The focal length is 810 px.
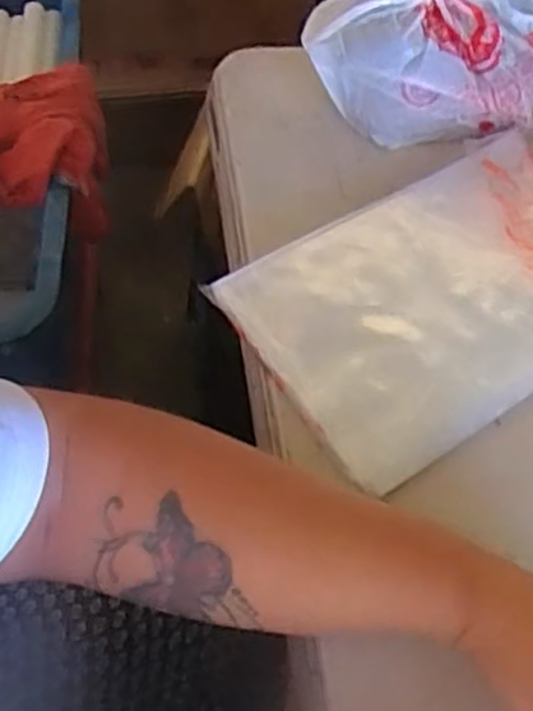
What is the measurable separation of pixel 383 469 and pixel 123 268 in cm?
89.8

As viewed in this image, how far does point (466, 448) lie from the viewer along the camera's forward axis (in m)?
0.45

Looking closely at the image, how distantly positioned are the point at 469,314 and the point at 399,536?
0.18 meters

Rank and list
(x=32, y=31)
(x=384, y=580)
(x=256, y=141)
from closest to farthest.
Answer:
(x=384, y=580) < (x=256, y=141) < (x=32, y=31)

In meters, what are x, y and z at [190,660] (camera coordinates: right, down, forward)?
(-0.051, 0.202, 0.547)

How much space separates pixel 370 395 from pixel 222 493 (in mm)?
131

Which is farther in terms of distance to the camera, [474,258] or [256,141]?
[256,141]

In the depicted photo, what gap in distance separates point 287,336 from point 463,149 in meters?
0.21

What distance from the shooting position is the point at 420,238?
1.702 feet

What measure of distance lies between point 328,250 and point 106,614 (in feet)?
0.91

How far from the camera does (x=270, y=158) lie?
1.949ft

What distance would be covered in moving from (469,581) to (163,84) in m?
1.20

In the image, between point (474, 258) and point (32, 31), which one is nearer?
point (474, 258)

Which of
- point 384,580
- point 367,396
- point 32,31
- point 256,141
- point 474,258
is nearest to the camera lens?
point 384,580

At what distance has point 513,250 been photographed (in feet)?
1.71

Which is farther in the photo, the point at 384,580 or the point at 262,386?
the point at 262,386

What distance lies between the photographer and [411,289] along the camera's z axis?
501mm

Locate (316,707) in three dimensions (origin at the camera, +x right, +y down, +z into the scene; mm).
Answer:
(23, 161, 381)

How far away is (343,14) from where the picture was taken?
1.777ft

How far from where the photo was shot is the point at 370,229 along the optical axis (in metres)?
0.52

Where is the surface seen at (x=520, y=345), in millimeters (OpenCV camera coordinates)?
(150, -7, 489)

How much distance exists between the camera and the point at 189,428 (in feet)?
1.27

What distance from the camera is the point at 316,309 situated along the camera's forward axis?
0.49 m
